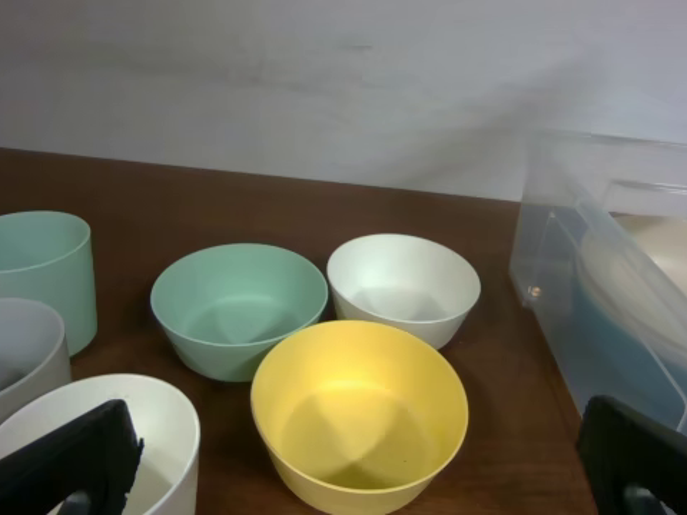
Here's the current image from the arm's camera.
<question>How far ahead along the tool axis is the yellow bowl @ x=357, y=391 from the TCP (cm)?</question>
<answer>16.7 centimetres</answer>
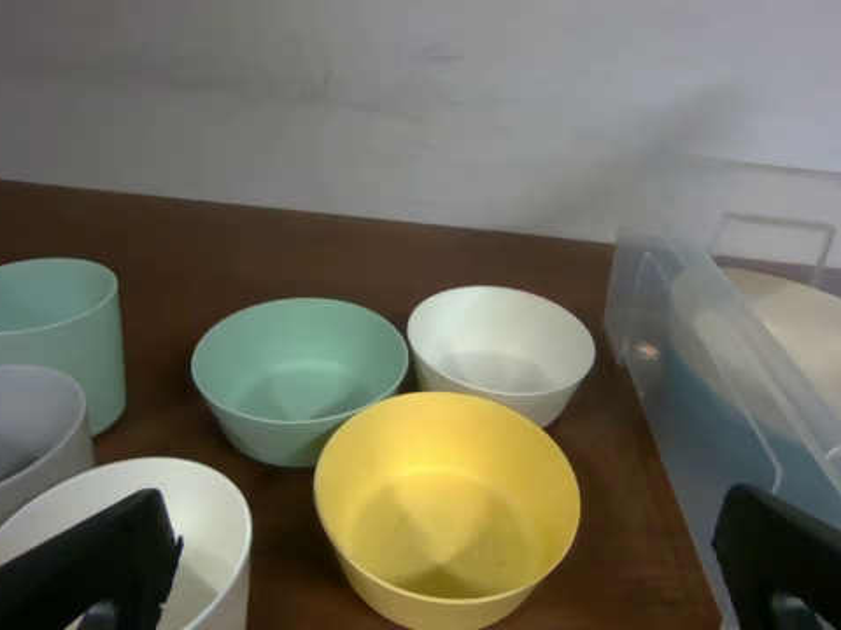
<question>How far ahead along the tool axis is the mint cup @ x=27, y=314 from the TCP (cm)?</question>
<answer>20.9 centimetres</answer>
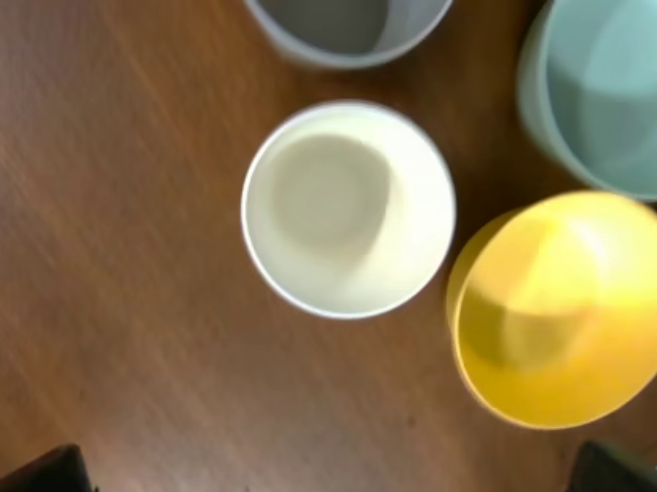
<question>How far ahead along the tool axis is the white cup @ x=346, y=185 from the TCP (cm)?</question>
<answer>17.5 centimetres</answer>
